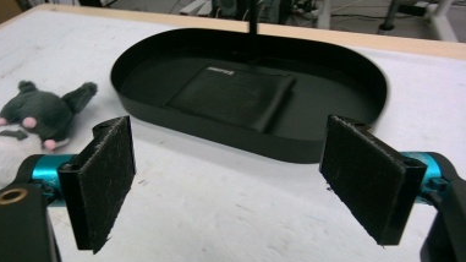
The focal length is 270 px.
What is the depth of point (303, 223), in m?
0.190
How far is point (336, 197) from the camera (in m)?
0.199
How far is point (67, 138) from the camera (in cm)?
27.6
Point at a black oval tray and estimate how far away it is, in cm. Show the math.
Pixel: (245, 89)
Edge pixels: (113, 70), (378, 114)
Span in the image = sqrt((378 - 113)^2 + (114 - 70)^2) = 269 px
True span ≈ 29.0 cm
Depth = focal length * true span / span in the image = 270 * 29.0 / 269 = 29.1 cm
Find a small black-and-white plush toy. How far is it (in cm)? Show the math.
Pixel: (32, 124)
Edge pixels: (13, 98), (54, 149)
Span in the image = sqrt((54 - 13)^2 + (149 - 98)^2) = 65 px
True span ≈ 6.1 cm
Depth = focal length * true span / span in the image = 270 * 6.1 / 65 = 25.3 cm
